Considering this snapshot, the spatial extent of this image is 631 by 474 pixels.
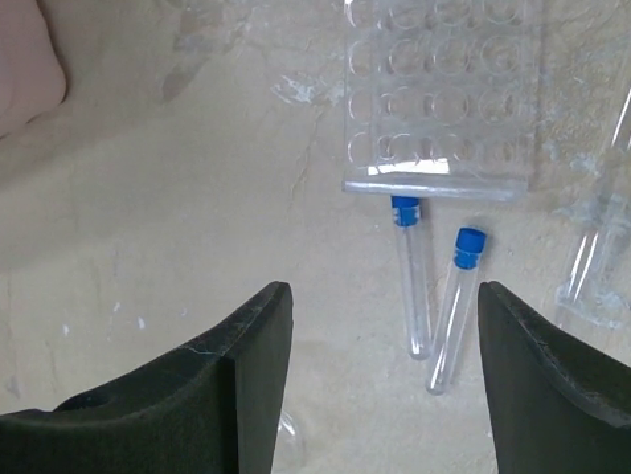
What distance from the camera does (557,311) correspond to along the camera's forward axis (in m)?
0.247

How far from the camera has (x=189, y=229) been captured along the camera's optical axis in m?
0.345

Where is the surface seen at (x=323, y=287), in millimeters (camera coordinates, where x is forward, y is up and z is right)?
(307, -27, 5)

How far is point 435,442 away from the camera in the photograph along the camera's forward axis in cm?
28.9

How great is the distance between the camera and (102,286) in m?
0.391

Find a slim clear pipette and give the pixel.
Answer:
(627, 131)

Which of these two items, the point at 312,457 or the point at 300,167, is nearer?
the point at 300,167

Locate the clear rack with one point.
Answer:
(442, 40)

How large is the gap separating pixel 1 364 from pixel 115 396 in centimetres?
43.6

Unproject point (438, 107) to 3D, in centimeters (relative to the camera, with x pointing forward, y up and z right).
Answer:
(25.8, 5.9, 5.7)

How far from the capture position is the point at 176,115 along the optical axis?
0.335m

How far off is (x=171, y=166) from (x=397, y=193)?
0.465 feet

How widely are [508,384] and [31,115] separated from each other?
1.166 feet

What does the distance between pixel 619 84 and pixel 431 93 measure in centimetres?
8.0

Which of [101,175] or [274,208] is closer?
[274,208]

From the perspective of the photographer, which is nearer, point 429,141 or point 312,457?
point 429,141

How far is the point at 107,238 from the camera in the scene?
0.380 meters

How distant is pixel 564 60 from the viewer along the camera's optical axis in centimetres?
22.8

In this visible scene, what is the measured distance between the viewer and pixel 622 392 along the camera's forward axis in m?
0.073
